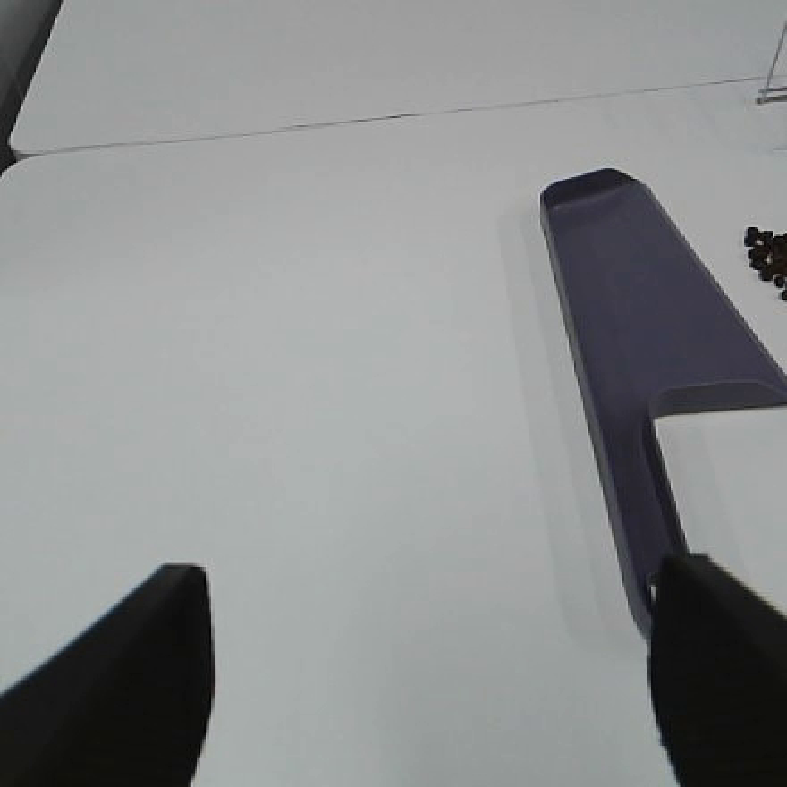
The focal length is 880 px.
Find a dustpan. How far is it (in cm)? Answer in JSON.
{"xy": [646, 351], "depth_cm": 50.9}
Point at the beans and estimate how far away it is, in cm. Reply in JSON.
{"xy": [784, 254], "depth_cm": 56.5}
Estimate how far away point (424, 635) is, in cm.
39.8
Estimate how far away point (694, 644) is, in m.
0.104
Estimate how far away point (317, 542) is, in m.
0.434
